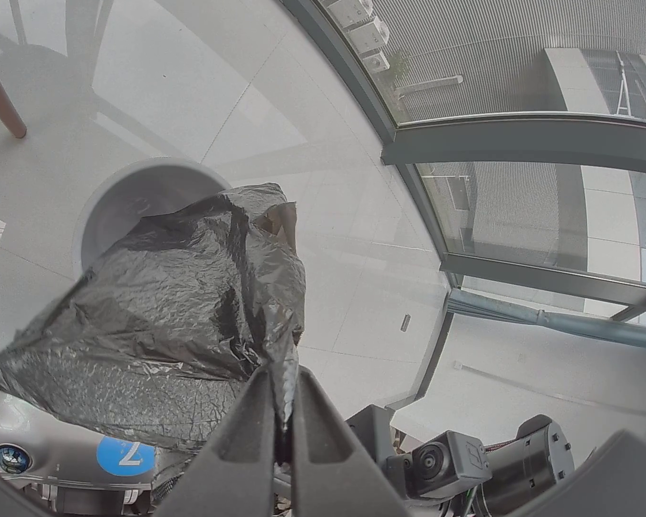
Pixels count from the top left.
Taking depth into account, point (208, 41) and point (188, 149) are 26 centimetres apart.
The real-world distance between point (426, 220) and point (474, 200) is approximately 33 centimetres.
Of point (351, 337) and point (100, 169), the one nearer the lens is point (100, 169).
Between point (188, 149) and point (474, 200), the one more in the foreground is point (188, 149).
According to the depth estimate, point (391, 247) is 120 centimetres from the camera.
